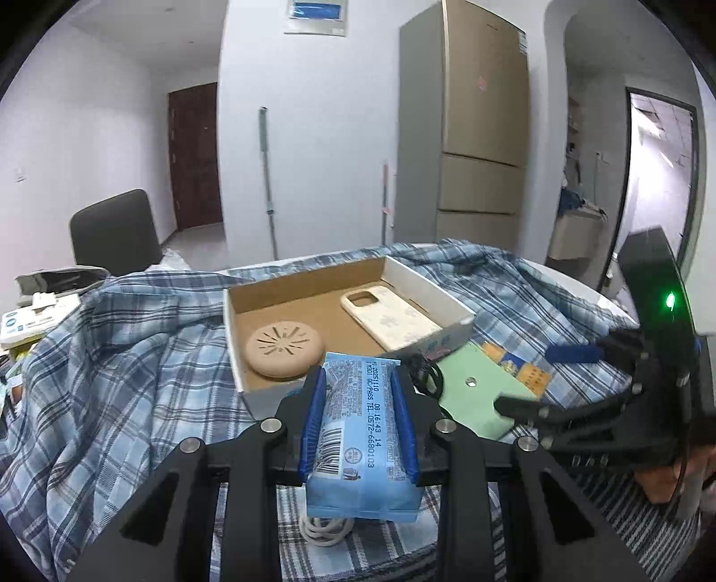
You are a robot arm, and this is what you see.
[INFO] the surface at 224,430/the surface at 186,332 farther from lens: the surface at 186,332
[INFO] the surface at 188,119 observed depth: 2639 mm
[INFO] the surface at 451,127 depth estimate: 899 mm
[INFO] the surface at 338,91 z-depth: 1107 mm
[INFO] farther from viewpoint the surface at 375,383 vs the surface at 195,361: the surface at 195,361
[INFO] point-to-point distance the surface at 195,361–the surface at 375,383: 237 mm
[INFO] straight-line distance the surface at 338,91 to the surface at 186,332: 1394 mm
